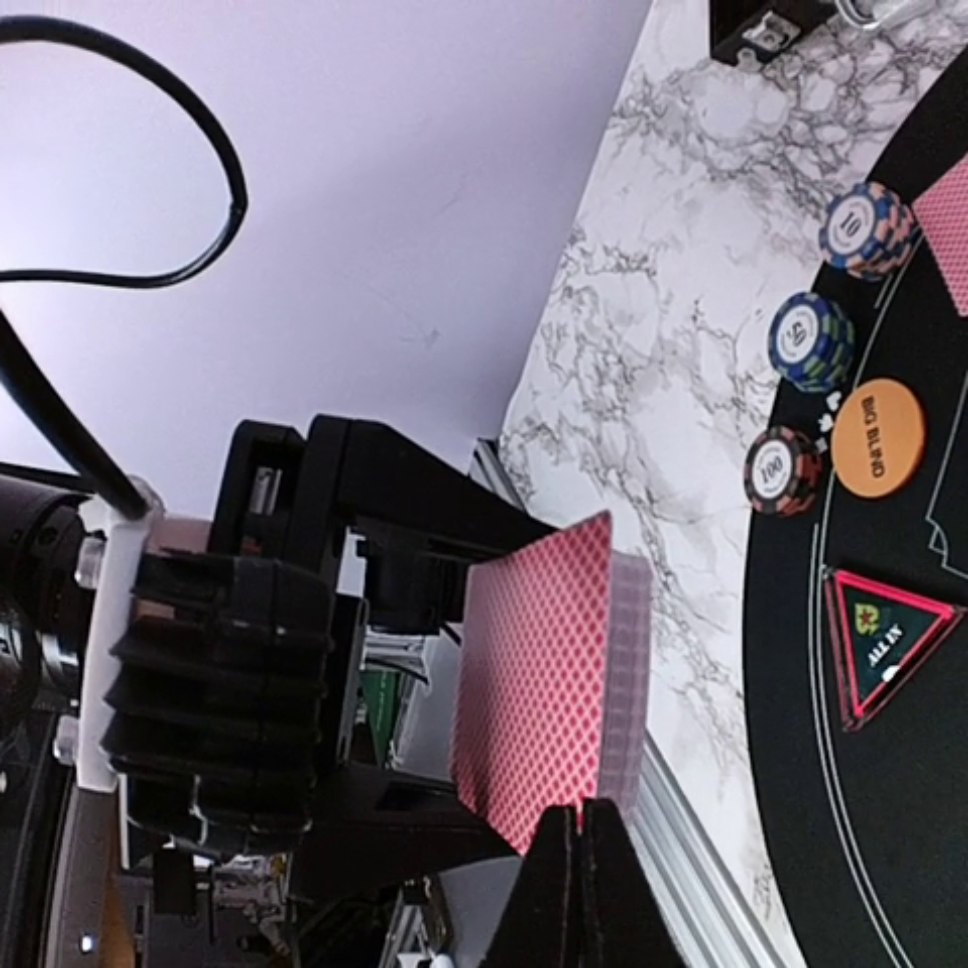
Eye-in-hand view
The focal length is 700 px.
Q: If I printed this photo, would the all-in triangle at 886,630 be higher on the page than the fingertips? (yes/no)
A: Yes.
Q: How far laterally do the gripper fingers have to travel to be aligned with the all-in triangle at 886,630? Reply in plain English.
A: Measured sideways from the fingers, the position of the all-in triangle at 886,630 is 12.0 centimeters to the right.
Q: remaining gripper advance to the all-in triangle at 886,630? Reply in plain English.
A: Looking down the gripper's axis, the fingertips are behind the all-in triangle at 886,630 by 13.2 centimeters.
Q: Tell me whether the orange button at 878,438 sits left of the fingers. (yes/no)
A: no
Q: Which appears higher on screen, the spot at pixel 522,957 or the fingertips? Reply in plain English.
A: The fingertips are higher in the image.
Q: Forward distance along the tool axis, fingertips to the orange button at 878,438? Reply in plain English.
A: Ignoring sideways offset, the orange button at 878,438 is ahead of the fingertips along the approach axis by 18.3 centimeters.
